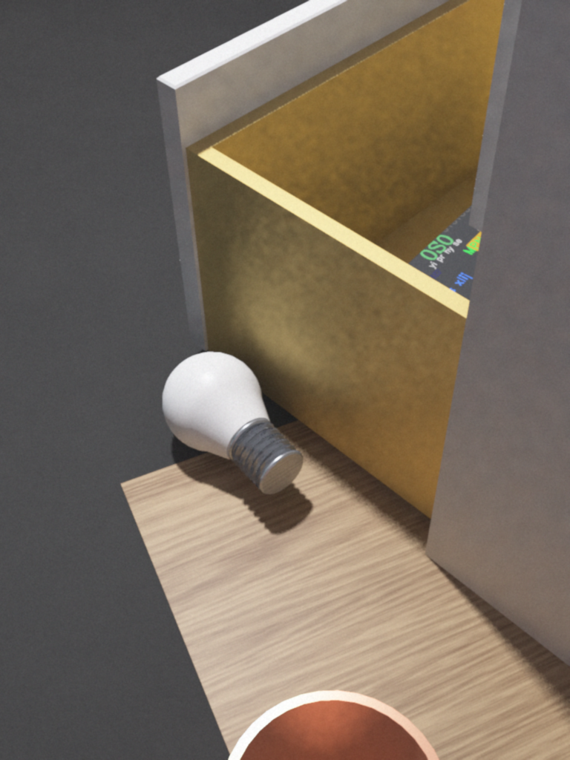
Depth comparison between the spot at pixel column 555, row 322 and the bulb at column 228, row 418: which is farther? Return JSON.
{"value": "bulb at column 228, row 418"}
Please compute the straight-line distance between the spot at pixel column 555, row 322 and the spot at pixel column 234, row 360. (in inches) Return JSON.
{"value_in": 7.7}
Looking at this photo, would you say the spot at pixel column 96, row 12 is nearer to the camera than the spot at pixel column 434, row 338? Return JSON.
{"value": false}
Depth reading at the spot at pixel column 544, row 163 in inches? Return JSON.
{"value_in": 10.2}
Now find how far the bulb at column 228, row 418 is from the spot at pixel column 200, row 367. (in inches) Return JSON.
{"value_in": 1.2}
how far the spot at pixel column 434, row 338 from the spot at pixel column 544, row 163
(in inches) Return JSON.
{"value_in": 4.3}
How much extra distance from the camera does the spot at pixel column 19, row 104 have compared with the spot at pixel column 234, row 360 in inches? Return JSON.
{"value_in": 9.3}
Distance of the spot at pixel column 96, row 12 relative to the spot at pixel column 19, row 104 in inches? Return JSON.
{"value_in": 5.6}
